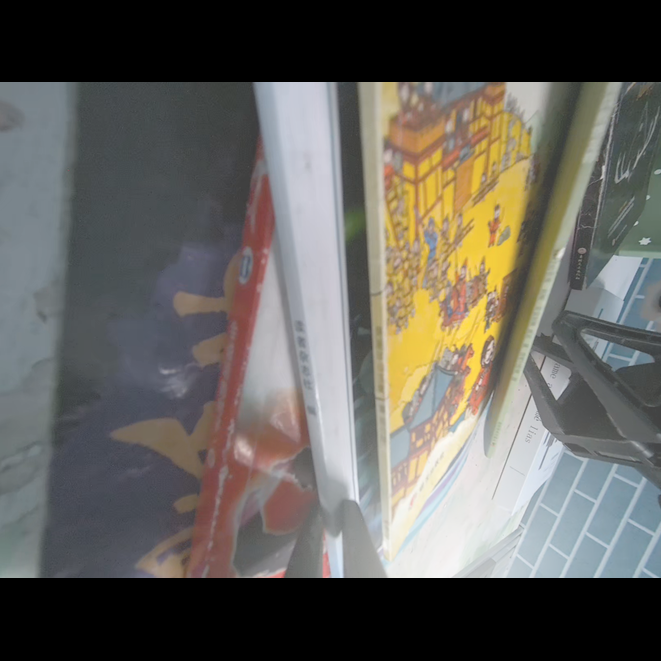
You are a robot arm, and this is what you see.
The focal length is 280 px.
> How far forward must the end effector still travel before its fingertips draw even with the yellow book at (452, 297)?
1.0 inches
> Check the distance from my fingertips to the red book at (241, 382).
2.2 inches
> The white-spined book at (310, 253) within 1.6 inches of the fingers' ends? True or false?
False
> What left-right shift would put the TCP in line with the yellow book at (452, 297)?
1.6 inches to the right
